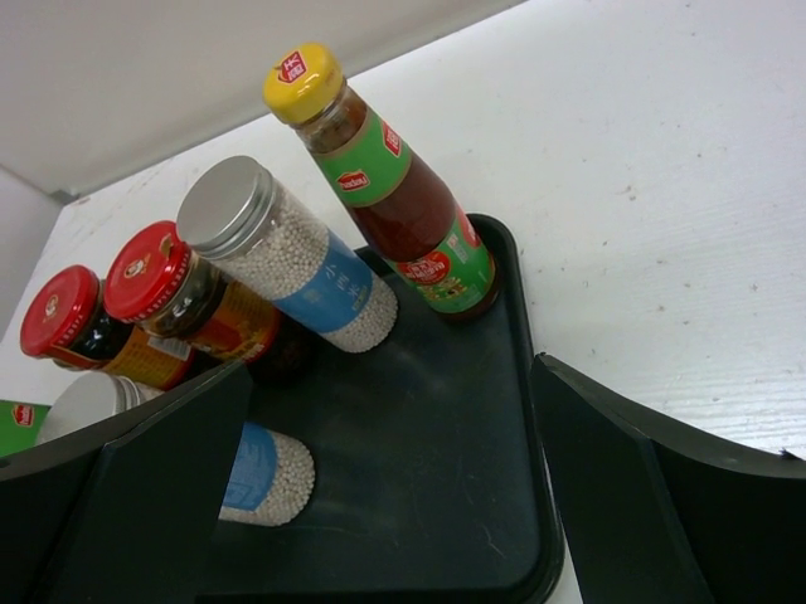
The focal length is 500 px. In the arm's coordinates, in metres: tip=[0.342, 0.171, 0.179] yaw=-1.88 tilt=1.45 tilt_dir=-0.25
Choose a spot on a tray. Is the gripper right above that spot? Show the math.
Tray: pixel (432, 503)
Going straight down, the gripper lands at: (535, 477)
Error right in the picture: about -0.062 m
Error up in the picture: about -0.007 m
Picture right, in the arm's axes = (cos(yaw), sin(yaw)) = (cos(-1.88), sin(-1.88)) = (-0.304, -0.953)
Picture up, in the arm's axes = (-sin(yaw), cos(yaw)) = (0.953, -0.304)
Move = error right * picture right + error up * picture up = -0.062 * (-0.304, -0.953) + (-0.007) * (0.953, -0.304) = (0.012, 0.061) m
New position = tip + move = (0.342, 0.171) + (0.012, 0.061) = (0.354, 0.232) m
Distance to move = sqrt(0.012^2 + 0.061^2) = 0.062 m
Lined up (within 0.02 m)? 0.062 >= 0.02, so no
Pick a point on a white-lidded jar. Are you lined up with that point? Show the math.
White-lidded jar: pixel (242, 220)
Going straight down, the gripper lands at: (535, 477)
Error right in the picture: about -0.086 m
Error up in the picture: about 0.102 m
Picture right, in the arm's axes = (cos(yaw), sin(yaw)) = (cos(-1.88), sin(-1.88)) = (-0.304, -0.953)
Picture up, in the arm's axes = (-sin(yaw), cos(yaw)) = (0.953, -0.304)
Move = error right * picture right + error up * picture up = -0.086 * (-0.304, -0.953) + 0.102 * (0.953, -0.304) = (0.123, 0.051) m
New position = tip + move = (0.342, 0.171) + (0.123, 0.051) = (0.465, 0.222) m
Distance to move = sqrt(0.123^2 + 0.051^2) = 0.133 m
Lined up (within 0.02 m)? 0.133 >= 0.02, so no
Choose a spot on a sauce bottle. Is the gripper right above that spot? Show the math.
Sauce bottle: pixel (407, 213)
Going straight down, the gripper lands at: (535, 477)
Error right in the picture: about -0.014 m
Error up in the picture: about 0.104 m
Picture right, in the arm's axes = (cos(yaw), sin(yaw)) = (cos(-1.88), sin(-1.88)) = (-0.304, -0.953)
Picture up, in the arm's axes = (-sin(yaw), cos(yaw)) = (0.953, -0.304)
Move = error right * picture right + error up * picture up = -0.014 * (-0.304, -0.953) + 0.104 * (0.953, -0.304) = (0.103, -0.018) m
New position = tip + move = (0.342, 0.171) + (0.103, -0.018) = (0.445, 0.153) m
Distance to move = sqrt(0.103^2 + (-0.018)^2) = 0.105 m
Lined up (within 0.02 m)? 0.105 >= 0.02, so no
